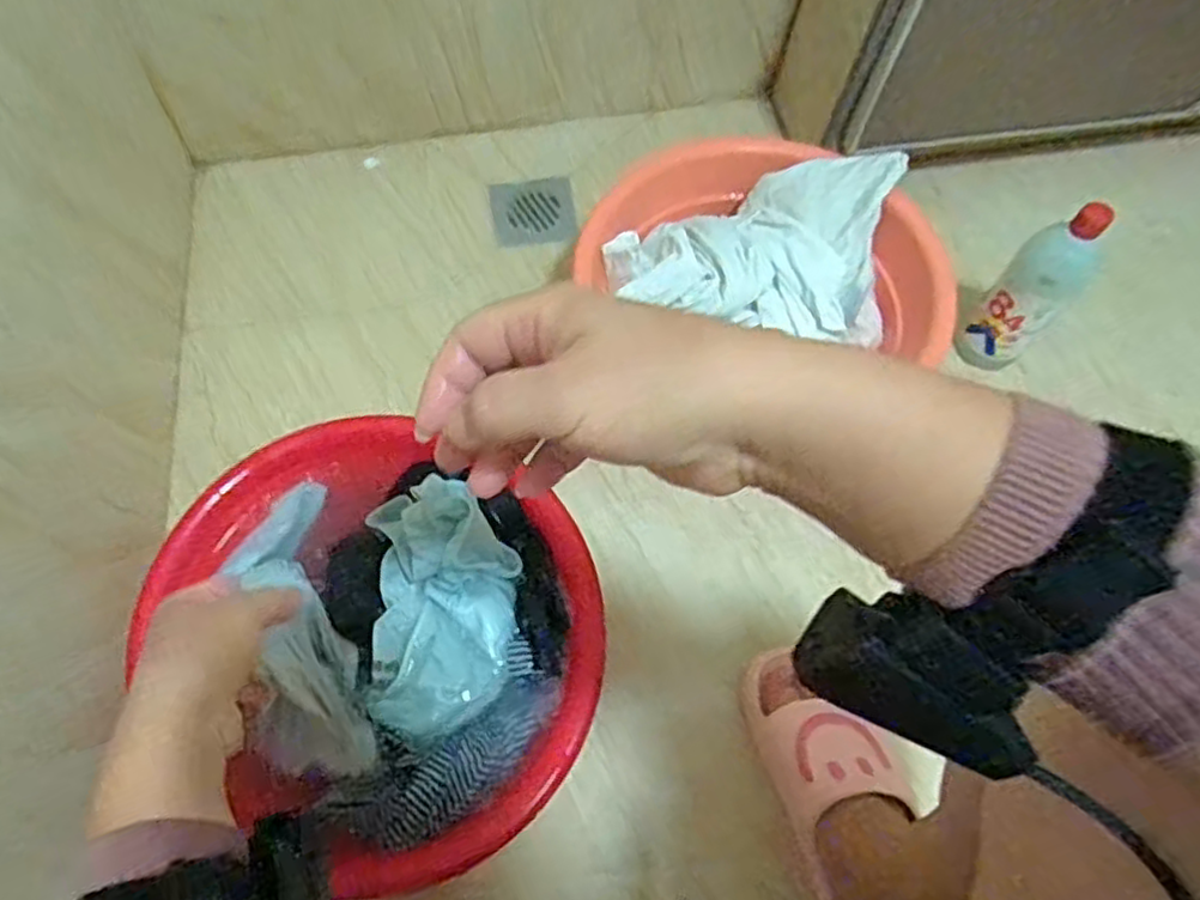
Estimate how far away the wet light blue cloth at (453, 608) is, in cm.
63.8
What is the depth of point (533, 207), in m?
0.971
